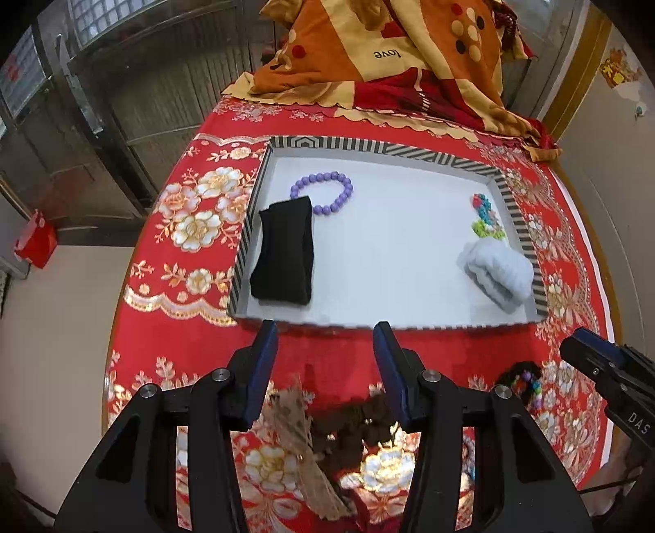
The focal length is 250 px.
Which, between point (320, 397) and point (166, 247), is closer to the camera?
point (320, 397)

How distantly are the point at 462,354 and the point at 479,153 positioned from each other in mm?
354

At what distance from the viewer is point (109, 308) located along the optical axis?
1.02 meters

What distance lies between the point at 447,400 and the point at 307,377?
161 millimetres

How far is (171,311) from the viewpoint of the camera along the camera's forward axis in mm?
223

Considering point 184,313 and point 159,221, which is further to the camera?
point 159,221

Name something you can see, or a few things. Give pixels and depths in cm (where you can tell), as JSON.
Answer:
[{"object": "folded black band", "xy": [285, 254]}, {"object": "purple bead bracelet", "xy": [324, 191]}, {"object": "shallow tray", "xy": [385, 148], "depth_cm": 29.2}]

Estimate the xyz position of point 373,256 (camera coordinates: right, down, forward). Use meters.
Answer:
(0.050, -0.012, 0.255)

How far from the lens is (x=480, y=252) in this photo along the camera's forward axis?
0.23 meters

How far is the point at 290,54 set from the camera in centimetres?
36.4

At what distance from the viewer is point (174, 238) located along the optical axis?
10.14 inches

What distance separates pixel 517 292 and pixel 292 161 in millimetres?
310

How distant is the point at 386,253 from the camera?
25.7 cm

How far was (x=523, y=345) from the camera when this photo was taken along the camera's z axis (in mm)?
217

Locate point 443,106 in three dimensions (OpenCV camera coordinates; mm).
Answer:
(236, -318, 384)

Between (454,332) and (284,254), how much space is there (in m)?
0.18

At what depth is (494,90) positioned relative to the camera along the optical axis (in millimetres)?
368

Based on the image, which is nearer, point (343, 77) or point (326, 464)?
point (326, 464)
